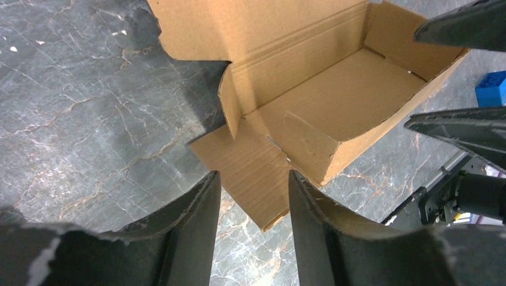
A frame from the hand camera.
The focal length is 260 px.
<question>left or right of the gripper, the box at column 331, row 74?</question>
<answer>Right.</answer>
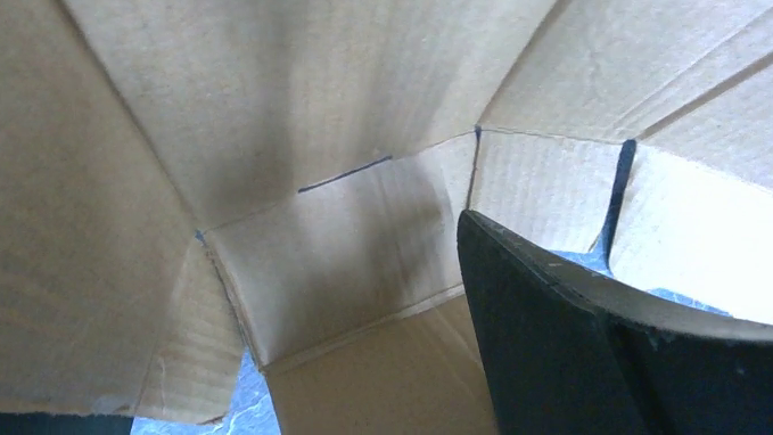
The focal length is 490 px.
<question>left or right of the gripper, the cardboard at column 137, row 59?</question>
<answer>Left.</answer>
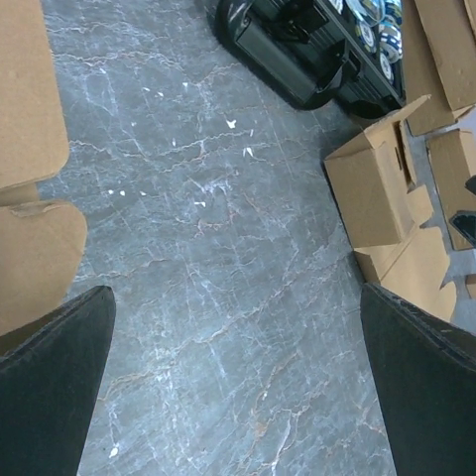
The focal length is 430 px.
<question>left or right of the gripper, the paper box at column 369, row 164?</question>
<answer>Right.</answer>
